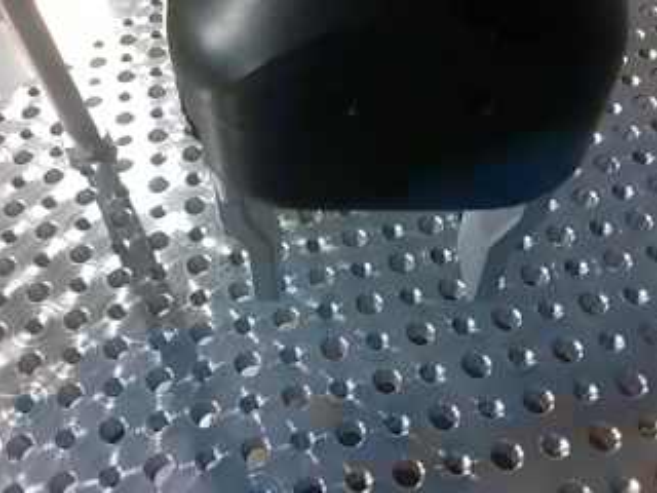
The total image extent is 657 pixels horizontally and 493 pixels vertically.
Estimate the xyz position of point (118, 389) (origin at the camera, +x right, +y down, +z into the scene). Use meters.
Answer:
(-0.067, 0.045, 0.197)

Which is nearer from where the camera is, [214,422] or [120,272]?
[214,422]

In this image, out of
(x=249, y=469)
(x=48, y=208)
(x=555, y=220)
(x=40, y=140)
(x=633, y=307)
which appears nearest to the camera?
(x=249, y=469)

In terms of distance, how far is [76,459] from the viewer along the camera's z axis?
7.25 inches

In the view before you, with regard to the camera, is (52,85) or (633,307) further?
(52,85)

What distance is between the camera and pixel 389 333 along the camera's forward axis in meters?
0.201

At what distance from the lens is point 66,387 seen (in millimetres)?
199

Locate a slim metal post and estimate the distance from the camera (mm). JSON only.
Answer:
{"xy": [52, 83], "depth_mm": 231}

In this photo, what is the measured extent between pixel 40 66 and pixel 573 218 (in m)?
0.198

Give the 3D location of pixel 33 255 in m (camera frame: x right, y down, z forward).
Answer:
(-0.109, 0.003, 0.232)

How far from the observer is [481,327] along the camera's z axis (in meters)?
0.200

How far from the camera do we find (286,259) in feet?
0.726

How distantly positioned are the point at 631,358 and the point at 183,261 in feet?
0.495

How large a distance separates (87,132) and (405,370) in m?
0.158

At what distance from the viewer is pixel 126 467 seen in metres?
0.182

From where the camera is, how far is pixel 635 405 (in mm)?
181

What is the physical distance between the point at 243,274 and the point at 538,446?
0.110 m

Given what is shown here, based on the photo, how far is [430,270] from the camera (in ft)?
0.703
